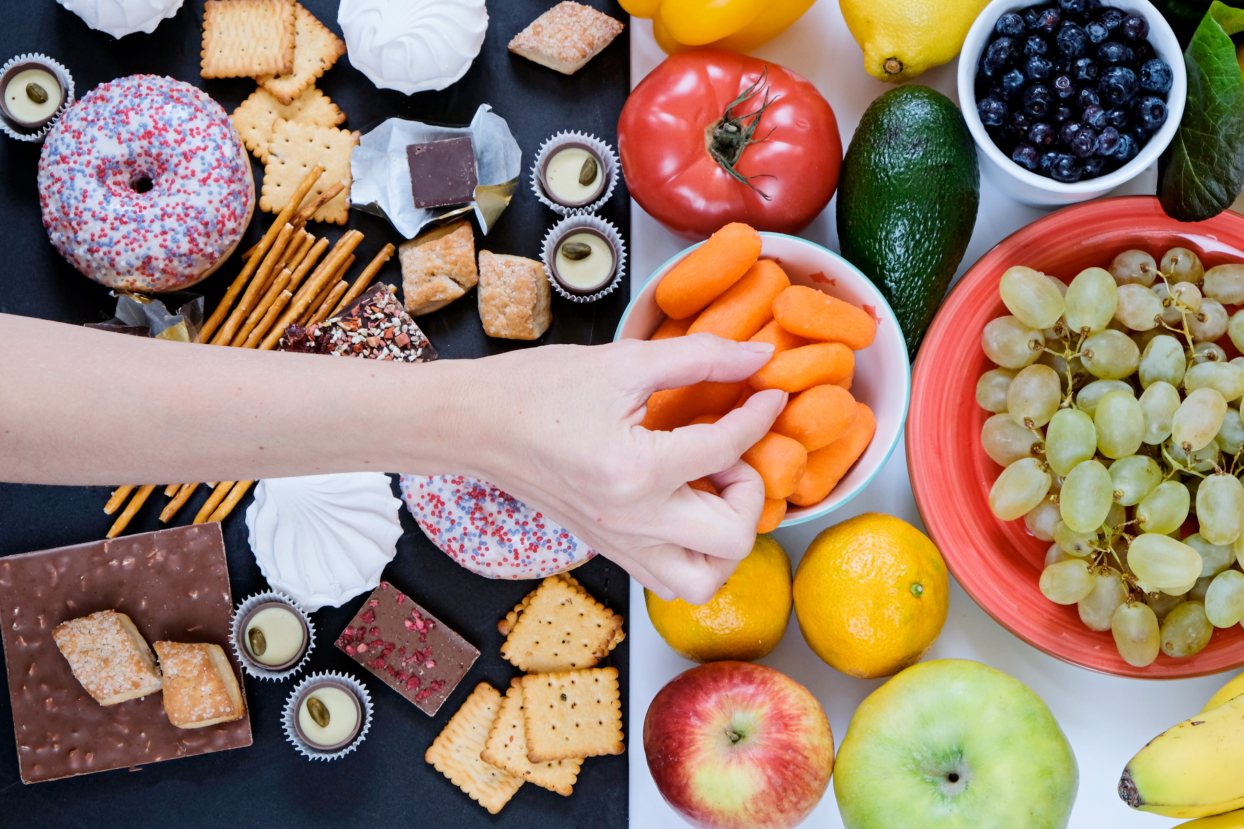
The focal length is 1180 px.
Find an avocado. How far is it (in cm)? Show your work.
Location: (909, 201)
Endpoints: (909, 355), (912, 86)
Size in pixels = √((912 - 909)² + (355 - 86)²) = 269 px
Real size ≈ 10.8 cm
Depth = focal length · real size / size in pixels = 1180 · 10.8 / 269 = 47.4 cm
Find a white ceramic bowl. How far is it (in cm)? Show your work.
Location: (870, 362)
Endpoints: (700, 243), (902, 427)
Size in pixels = √((902 - 700)² + (427 - 243)²) = 273 px
Real size ≈ 10.9 cm
Depth = focal length · real size / size in pixels = 1180 · 10.9 / 273 = 47.1 cm
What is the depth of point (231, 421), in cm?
40.3
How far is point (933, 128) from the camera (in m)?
0.466
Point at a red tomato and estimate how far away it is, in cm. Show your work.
Location: (706, 126)
Endpoints: (618, 128), (840, 161)
Size in pixels = √((840 - 618)² + (161 - 128)²) = 224 px
Real size ≈ 9.2 cm
Depth = focal length · real size / size in pixels = 1180 · 9.2 / 224 = 48.5 cm
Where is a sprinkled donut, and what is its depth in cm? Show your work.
Location: (146, 184)
Endpoints: (84, 97), (208, 274)
Size in pixels = √((208 - 84)² + (274 - 97)²) = 216 px
Real size ≈ 9.7 cm
Depth = focal length · real size / size in pixels = 1180 · 9.7 / 216 = 53.0 cm
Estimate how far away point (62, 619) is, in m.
0.538
